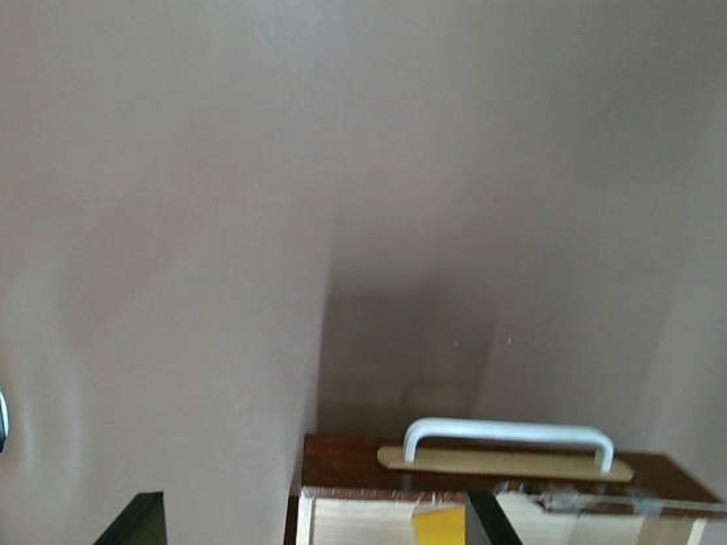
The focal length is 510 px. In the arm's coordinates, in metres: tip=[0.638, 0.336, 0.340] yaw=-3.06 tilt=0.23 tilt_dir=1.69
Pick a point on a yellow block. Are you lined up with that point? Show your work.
Yellow block: at (441, 531)
Where the gripper would land: (330, 254)
Offset right in the picture ≈ 0.089 m
Offset up in the picture ≈ -0.200 m
Picture right, in the arm's axes = (cos(yaw), sin(yaw)) = (cos(-3.06), sin(-3.06)) = (-0.997, -0.082)
Picture up, in the arm's axes = (-sin(yaw), cos(yaw)) = (0.082, -0.997)
Move = offset right × picture right + offset up × picture up = 0.089 × (-0.997, -0.082) + (-0.200) × (0.082, -0.997) = (-0.105, 0.192) m
Goal = tip + move = (0.638, 0.336) + (-0.105, 0.192) = (0.533, 0.528) m
Length of the move = √((-0.105)² + 0.192²) = 0.219 m
Lined up (within 0.02 m)? 0.219 ≥ 0.02, so no
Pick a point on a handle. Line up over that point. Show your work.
Handle: at (446, 428)
Where the gripper would land: (330, 254)
Offset right in the picture ≈ 0.088 m
Offset up in the picture ≈ -0.103 m
Picture right, in the arm's axes = (cos(yaw), sin(yaw)) = (cos(-3.06), sin(-3.06)) = (-0.997, -0.082)
Picture up, in the arm's axes = (-sin(yaw), cos(yaw)) = (0.082, -0.997)
Move = offset right × picture right + offset up × picture up = 0.088 × (-0.997, -0.082) + (-0.103) × (0.082, -0.997) = (-0.096, 0.095) m
Goal = tip + move = (0.638, 0.336) + (-0.096, 0.095) = (0.542, 0.431) m
Length of the move = √((-0.096)² + 0.095²) = 0.135 m
Lined up before moving (within 0.02 m)? 0.135 ≥ 0.02, so no
